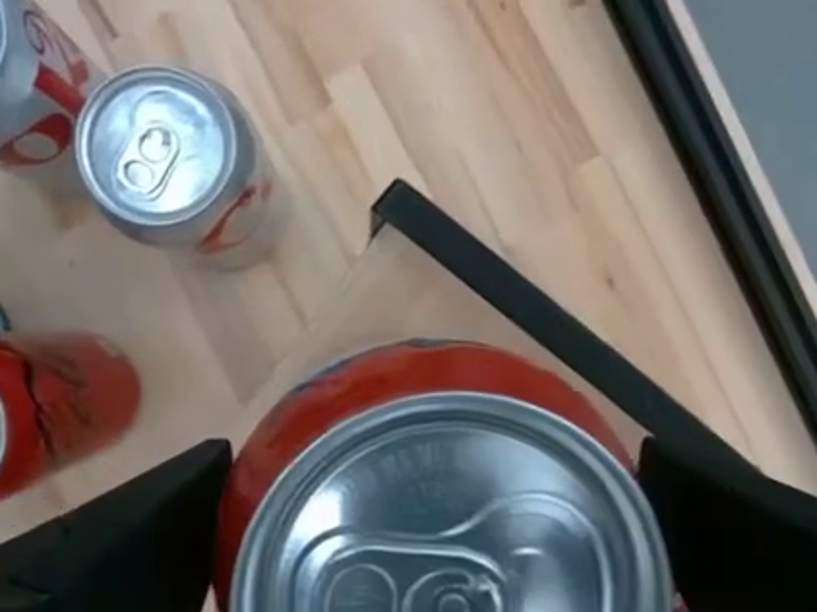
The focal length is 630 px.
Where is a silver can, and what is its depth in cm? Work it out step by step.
Position in the image: (452, 568)
Edge pixels: (242, 544), (661, 544)
Size in pixels = 661 − 242 = 419 px
Real size ≈ 5.3 cm
Depth = focal length × real size ÷ size in pixels = 630 × 5.3 ÷ 419 = 8.0 cm
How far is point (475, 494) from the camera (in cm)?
7.9
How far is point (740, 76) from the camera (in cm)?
121.5
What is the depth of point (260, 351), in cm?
34.0
